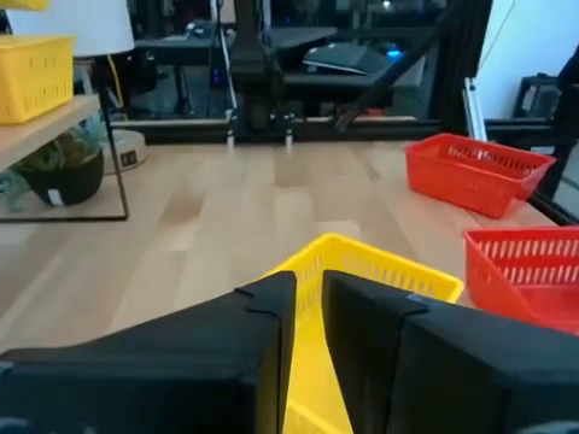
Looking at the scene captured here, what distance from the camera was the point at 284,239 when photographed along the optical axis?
0.45 meters

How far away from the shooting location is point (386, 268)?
299 millimetres

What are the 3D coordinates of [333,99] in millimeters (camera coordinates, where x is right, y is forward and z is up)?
(120, 1087, 325)

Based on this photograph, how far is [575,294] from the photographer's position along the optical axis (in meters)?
0.36

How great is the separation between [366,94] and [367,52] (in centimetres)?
46.9

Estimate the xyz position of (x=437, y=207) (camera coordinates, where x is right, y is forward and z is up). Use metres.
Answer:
(0.194, 0.521, 0.012)

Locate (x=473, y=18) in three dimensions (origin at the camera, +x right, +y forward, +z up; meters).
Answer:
(0.322, 0.697, 0.349)

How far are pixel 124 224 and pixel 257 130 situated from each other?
341 mm

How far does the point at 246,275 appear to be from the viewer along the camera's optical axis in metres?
0.38

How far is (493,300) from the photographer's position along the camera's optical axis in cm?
30.2

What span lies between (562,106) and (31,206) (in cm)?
97.0

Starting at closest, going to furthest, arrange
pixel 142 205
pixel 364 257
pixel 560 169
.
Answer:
pixel 364 257 → pixel 142 205 → pixel 560 169

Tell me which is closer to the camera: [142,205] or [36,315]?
[36,315]

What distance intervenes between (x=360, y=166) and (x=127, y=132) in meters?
0.42

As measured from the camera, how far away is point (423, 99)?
102.5 cm

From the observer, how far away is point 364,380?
0.245ft

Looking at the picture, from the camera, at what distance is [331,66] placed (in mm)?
1099

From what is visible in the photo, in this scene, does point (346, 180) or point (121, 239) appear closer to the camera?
point (121, 239)

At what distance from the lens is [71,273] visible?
1.252 feet

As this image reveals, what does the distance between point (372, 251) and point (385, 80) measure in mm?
578

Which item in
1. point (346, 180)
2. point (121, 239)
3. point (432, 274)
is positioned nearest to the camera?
point (432, 274)

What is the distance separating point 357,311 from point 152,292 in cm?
31.8

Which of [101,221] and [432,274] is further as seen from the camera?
[101,221]
